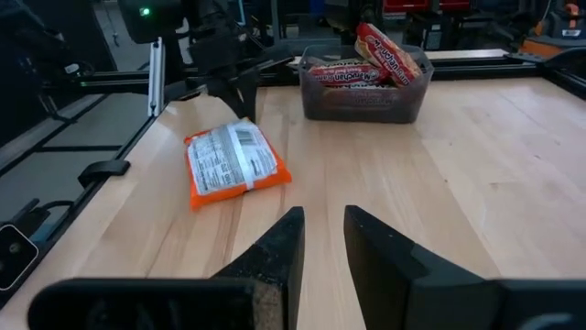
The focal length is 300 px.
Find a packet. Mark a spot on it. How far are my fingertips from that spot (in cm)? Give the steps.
Where the fingertips would meet: pixel (322, 216), depth: about 10.9 cm
Packet: pixel (231, 163), depth: about 34.3 cm
Forward = object depth - fingertip depth = 34.3 - 10.9 = 23.4 cm
Right of the fingertips: about -8.4 cm
Down from the fingertips: about -2.2 cm
Distance = sqrt(forward^2 + right^2 + down^2) = sqrt(23.4^2 + (-8.4)^2 + (-2.2)^2) = 25.0 cm
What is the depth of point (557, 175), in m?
0.34
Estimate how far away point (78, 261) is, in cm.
27.3
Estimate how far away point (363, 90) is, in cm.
43.3
